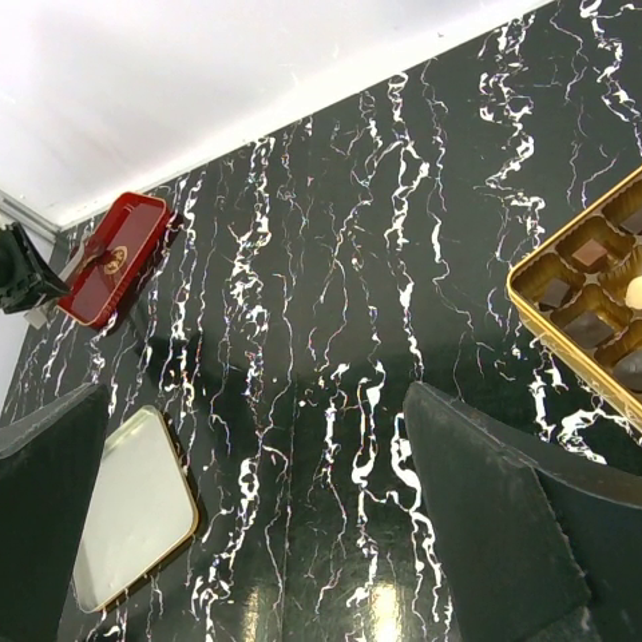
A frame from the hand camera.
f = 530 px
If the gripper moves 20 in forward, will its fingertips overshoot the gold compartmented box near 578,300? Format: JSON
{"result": true}
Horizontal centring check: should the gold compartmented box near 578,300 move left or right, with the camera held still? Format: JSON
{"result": "left"}
